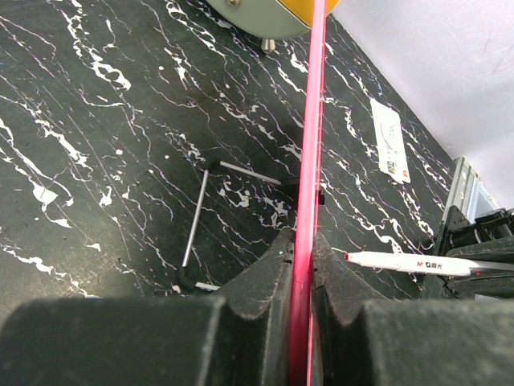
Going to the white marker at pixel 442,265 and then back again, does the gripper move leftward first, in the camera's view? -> no
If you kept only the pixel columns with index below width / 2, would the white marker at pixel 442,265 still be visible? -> no
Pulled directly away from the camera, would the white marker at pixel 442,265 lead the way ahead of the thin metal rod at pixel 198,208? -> no
